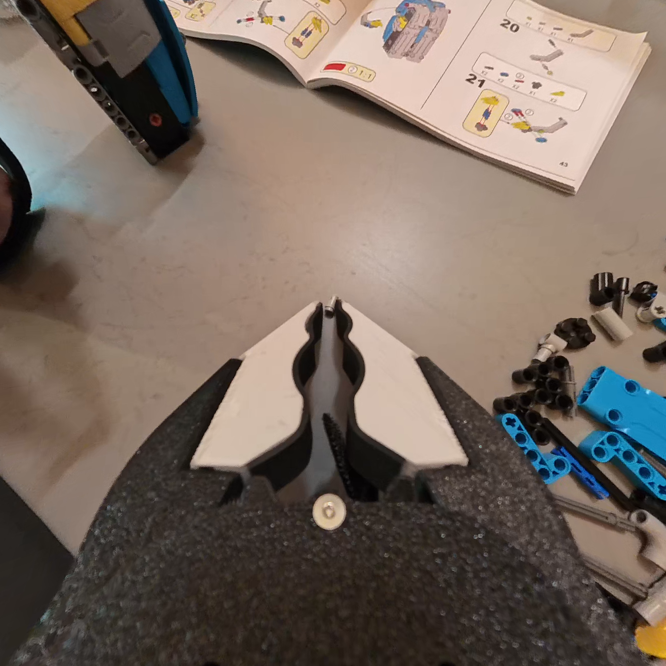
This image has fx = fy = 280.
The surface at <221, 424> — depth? 7.3 centimetres
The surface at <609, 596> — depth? 11.1 centimetres
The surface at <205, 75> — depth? 20.8 centimetres
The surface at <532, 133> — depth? 17.1 centimetres
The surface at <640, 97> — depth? 17.5 centimetres
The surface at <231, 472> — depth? 6.2 centimetres
